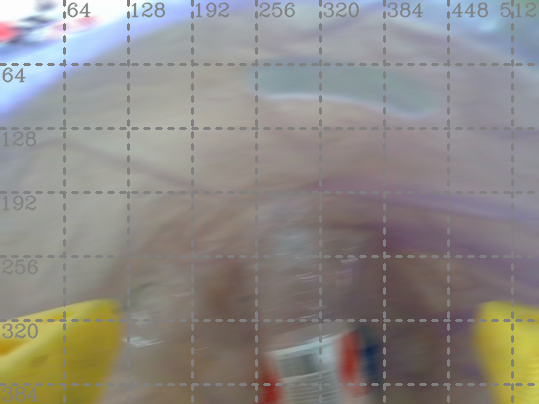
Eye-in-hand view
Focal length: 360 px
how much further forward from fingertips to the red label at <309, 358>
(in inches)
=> 3.0 inches in the pointing direction.
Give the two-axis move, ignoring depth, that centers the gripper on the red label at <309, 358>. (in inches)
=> You'd go 0.3 inches right and 5.3 inches down.
